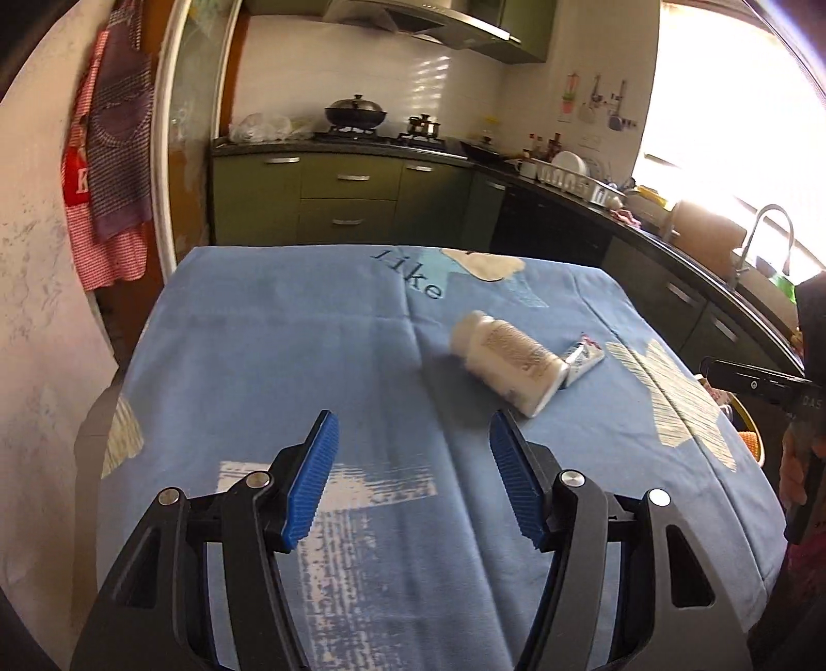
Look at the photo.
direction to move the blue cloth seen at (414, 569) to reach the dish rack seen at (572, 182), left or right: right
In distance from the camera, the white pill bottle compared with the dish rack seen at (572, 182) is closer.
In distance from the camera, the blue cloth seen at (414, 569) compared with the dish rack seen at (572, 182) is closer.
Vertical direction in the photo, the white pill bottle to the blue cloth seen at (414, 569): down.
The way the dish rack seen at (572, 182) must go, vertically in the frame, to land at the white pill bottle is down.
